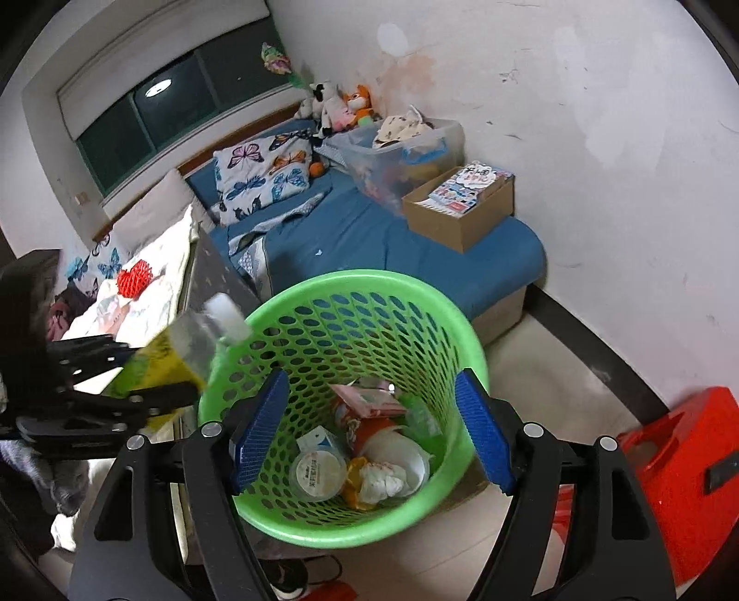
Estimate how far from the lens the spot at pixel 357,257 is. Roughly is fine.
0.79 m
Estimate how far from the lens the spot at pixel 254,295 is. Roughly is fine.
0.76 m
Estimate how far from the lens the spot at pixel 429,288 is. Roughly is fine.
0.26 m
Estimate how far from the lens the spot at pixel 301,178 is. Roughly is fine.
1.36 m
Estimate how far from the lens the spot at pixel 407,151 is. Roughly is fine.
0.71 m
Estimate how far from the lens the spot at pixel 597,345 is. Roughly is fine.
0.63 m
